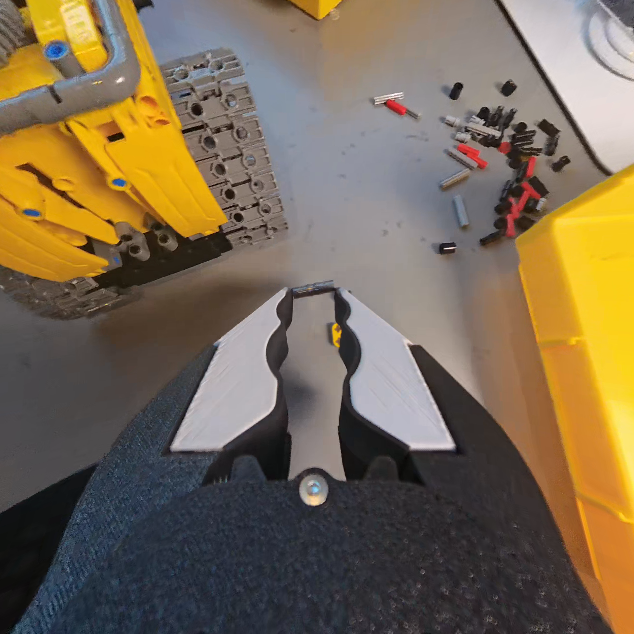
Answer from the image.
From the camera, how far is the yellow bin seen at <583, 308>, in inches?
5.0
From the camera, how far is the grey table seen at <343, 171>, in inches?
7.9
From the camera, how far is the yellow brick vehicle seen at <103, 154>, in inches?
3.6
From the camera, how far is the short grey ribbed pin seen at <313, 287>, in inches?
5.8
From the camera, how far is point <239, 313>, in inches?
7.1
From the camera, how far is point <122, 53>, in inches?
3.0
